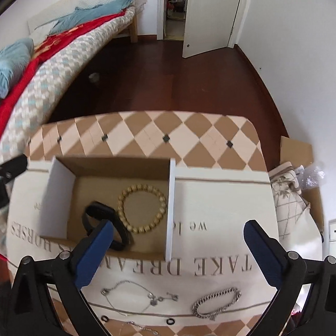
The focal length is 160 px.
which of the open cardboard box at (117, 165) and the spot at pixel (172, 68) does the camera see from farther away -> the spot at pixel (172, 68)
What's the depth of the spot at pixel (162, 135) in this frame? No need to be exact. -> 0.3 m
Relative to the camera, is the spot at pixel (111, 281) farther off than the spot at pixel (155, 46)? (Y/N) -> N
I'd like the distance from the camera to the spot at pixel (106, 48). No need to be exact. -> 1.4 m
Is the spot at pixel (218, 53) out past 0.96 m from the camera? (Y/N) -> Y
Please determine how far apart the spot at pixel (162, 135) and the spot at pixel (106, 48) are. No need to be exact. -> 1.9 m
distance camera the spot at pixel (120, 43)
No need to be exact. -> 1.5 m
